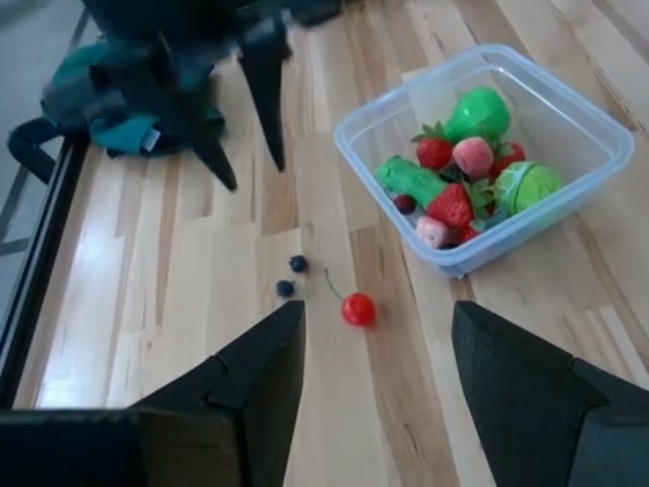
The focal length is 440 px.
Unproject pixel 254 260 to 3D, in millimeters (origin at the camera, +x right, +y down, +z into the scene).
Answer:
(-62, 15, 400)

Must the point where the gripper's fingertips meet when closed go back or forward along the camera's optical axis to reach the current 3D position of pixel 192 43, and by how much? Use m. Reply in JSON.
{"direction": "forward", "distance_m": 0.135}

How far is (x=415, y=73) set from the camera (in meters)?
0.469

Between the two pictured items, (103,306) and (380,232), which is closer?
(380,232)

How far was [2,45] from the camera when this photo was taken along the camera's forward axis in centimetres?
293.3

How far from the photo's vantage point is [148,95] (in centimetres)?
24.1

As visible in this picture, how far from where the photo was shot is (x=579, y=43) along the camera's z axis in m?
0.422

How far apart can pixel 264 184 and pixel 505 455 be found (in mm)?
394

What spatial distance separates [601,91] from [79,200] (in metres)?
0.559

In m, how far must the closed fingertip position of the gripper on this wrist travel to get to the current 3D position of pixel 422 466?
0.211

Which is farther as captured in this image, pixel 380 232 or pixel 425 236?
pixel 380 232

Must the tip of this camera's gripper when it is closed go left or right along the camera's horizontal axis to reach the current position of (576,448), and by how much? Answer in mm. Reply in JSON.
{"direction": "right", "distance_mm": 19}

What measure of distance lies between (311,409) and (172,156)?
1.112ft

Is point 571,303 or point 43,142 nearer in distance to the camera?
point 571,303

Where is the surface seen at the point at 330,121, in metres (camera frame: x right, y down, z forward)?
(0.007, -0.131, 0.469)

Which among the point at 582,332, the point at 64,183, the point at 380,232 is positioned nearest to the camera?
the point at 582,332

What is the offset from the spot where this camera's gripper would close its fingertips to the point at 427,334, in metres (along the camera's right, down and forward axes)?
(0.060, 0.047, 0.209)

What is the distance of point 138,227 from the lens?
1.530ft

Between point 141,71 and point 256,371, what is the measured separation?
0.700 ft

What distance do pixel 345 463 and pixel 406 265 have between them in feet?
0.501

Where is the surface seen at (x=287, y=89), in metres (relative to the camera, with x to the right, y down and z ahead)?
(-0.043, -0.180, 0.518)

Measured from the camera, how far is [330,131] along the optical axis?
460 mm

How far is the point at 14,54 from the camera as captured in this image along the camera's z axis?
2.815 meters

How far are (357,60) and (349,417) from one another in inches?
15.51

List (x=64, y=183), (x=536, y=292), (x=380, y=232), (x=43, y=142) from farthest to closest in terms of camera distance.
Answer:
(x=43, y=142), (x=64, y=183), (x=380, y=232), (x=536, y=292)

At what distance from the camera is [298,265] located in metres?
0.376

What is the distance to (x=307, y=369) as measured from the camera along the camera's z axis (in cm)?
33.2
